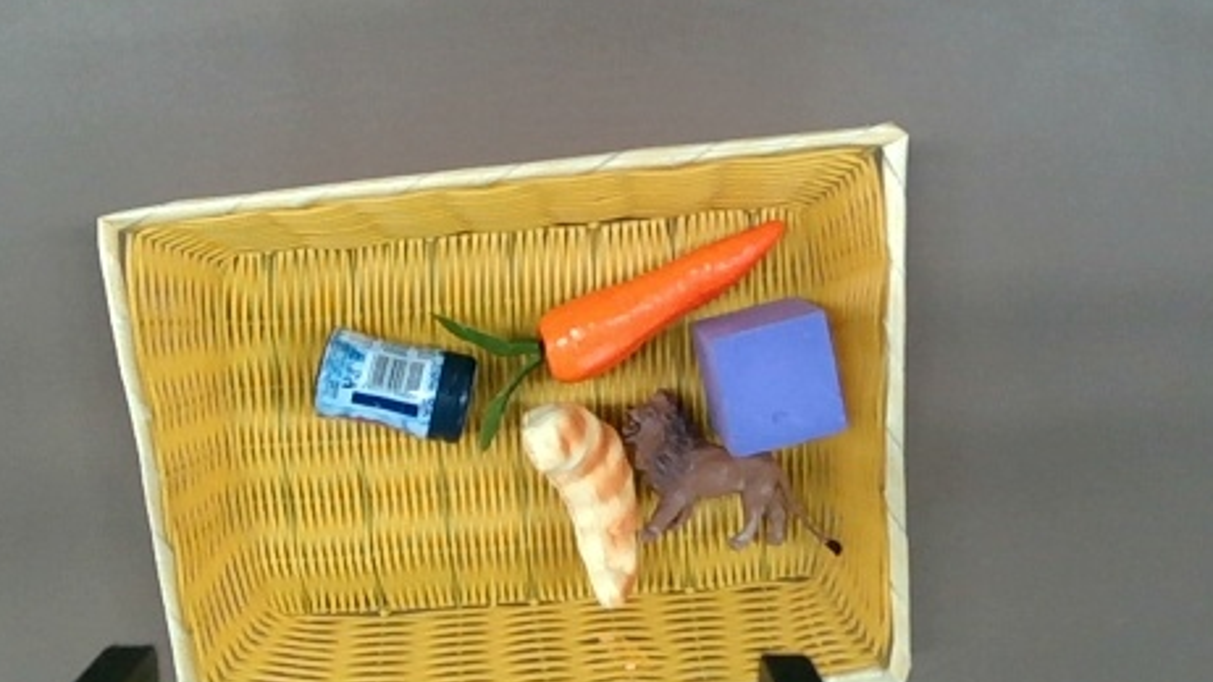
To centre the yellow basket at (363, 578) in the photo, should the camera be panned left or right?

left

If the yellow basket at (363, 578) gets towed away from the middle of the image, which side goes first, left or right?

left

